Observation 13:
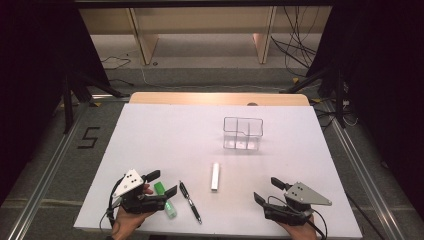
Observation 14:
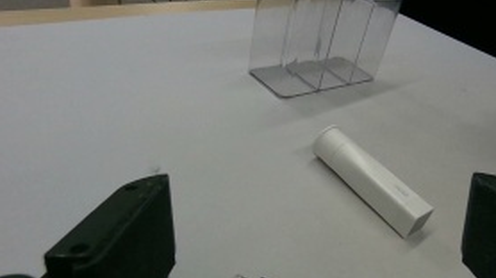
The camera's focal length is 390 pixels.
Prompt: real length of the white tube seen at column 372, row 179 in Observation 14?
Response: 9.0cm

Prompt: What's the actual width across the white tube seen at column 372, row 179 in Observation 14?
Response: 2.6cm

